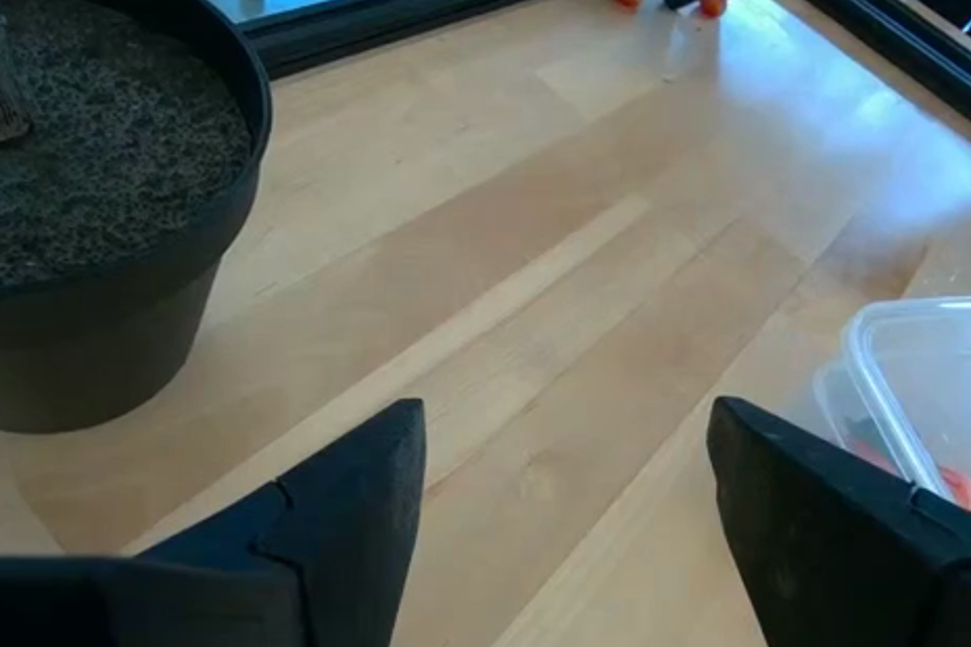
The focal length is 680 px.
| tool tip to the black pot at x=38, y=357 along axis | 44 millimeters |
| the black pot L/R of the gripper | left |
